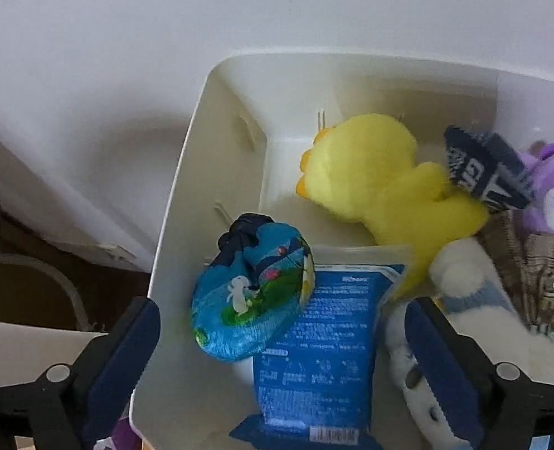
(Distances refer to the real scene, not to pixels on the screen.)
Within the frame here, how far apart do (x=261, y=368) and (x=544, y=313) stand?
0.169 meters

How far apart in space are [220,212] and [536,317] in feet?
0.651

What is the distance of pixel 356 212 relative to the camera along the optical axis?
18.6 centimetres

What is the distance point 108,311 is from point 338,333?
2.647 feet

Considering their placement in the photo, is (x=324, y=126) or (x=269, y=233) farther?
(x=324, y=126)

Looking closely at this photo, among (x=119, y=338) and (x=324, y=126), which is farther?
(x=324, y=126)

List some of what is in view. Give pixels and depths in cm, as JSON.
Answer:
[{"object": "blue printed pouch", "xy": [251, 298], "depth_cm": 13.7}, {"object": "yellow plush duck", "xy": [378, 181], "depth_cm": 17.6}, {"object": "blue packet", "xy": [316, 354], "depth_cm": 15.1}, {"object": "white bin", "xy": [173, 259], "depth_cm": 14.7}]

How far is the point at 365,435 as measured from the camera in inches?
5.40

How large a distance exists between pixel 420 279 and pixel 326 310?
0.177 feet

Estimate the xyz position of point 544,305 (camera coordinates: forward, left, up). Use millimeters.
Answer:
(155, -161, -51)

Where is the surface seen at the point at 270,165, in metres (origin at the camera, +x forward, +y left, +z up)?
(0.231, 0.005, 0.041)

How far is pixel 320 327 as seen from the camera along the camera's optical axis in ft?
0.507

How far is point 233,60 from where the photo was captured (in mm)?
186

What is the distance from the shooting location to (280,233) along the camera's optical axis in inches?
5.89

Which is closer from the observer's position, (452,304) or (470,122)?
(452,304)

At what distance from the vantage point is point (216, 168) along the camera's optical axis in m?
0.182

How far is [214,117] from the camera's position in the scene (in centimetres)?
18.3

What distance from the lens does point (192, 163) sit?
0.163m
